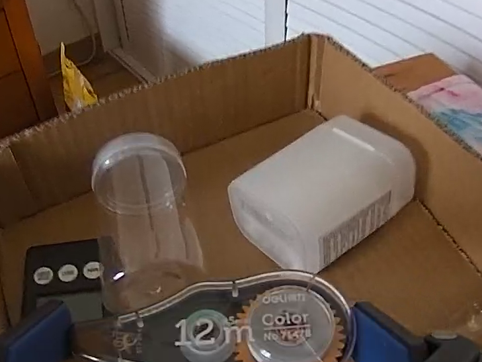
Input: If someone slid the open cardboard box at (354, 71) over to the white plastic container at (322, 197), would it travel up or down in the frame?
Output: down
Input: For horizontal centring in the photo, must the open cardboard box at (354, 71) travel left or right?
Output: left
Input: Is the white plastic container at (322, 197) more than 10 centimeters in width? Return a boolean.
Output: false
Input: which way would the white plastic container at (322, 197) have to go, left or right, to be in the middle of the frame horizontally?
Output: left
